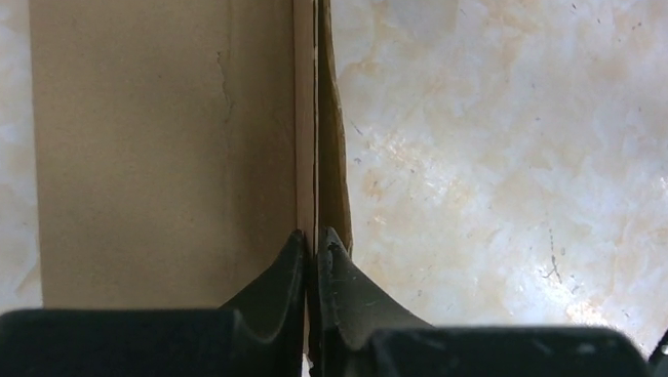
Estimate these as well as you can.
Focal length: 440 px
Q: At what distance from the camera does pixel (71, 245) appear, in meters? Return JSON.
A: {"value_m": 0.151}
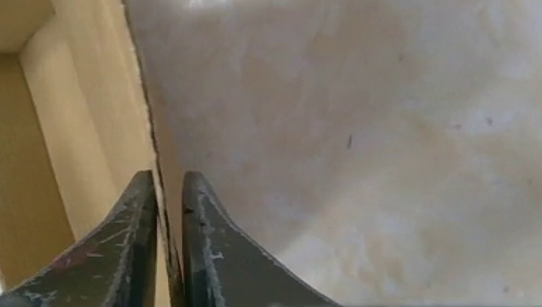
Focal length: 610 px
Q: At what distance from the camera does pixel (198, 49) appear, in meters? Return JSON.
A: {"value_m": 0.300}
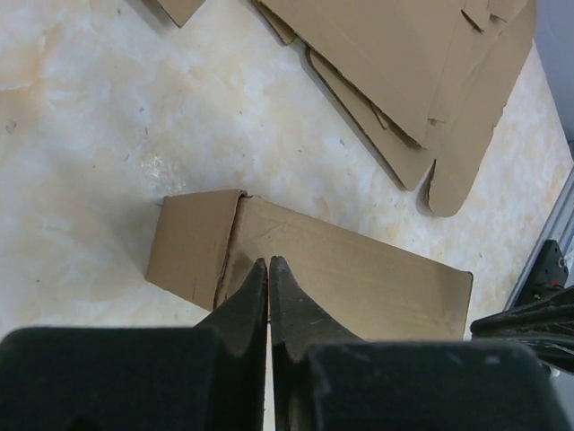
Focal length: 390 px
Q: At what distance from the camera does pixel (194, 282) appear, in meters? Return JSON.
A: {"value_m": 0.173}
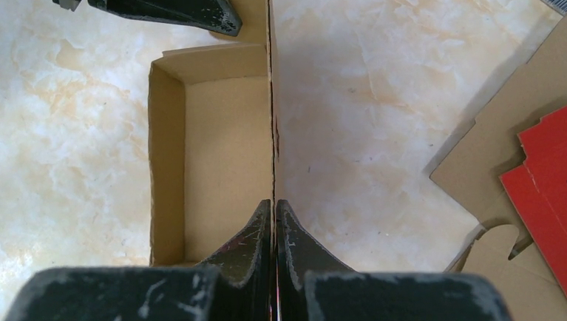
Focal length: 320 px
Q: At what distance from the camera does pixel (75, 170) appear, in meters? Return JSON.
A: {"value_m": 0.320}
